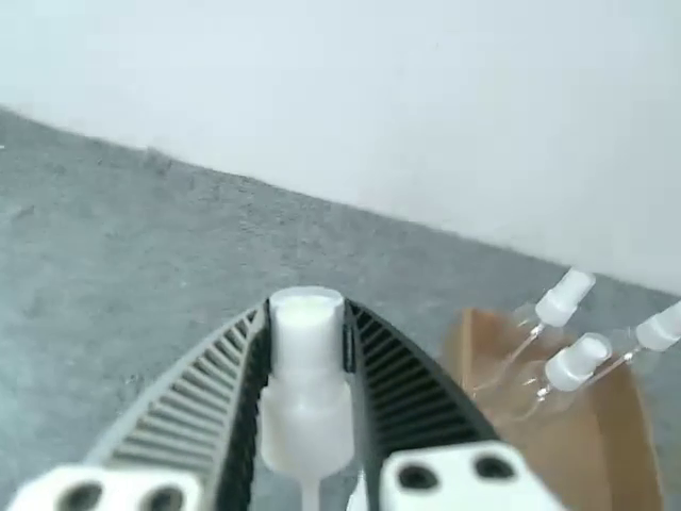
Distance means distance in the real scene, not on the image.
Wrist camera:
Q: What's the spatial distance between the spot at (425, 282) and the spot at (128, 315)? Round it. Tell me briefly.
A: About 30 cm apart.
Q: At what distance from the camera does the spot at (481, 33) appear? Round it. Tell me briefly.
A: I'd estimate 44 cm.
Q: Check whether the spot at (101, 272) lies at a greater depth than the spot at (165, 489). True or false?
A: true
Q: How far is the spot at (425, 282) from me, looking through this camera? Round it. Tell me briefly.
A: Its depth is about 52 cm.
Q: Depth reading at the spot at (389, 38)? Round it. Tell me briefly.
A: It's about 46 cm away.
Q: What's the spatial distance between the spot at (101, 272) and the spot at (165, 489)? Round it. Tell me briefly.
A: About 44 cm.
